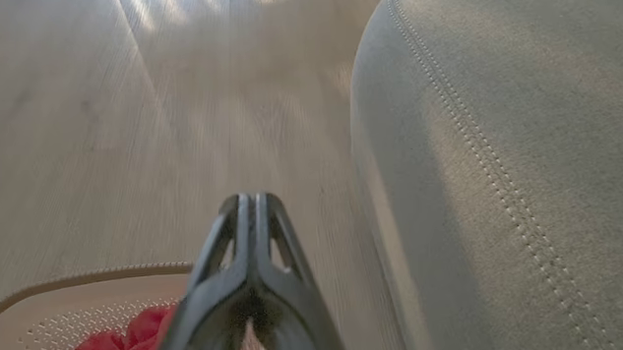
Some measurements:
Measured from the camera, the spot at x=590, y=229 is 25.7 centimetres away.
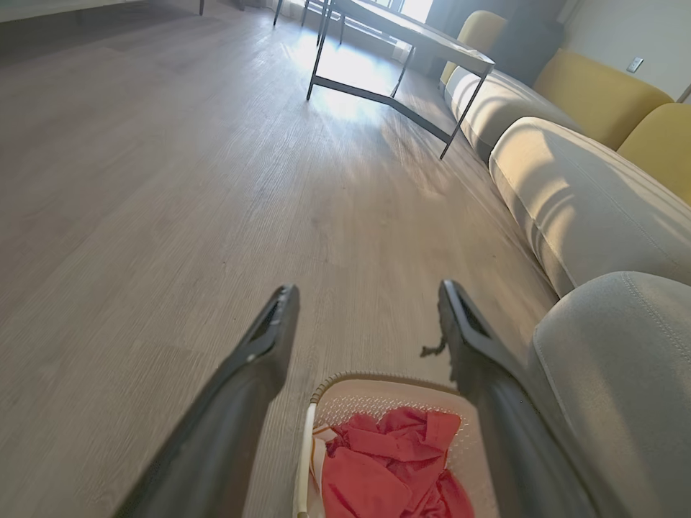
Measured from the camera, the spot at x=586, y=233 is 97.1 centimetres away.
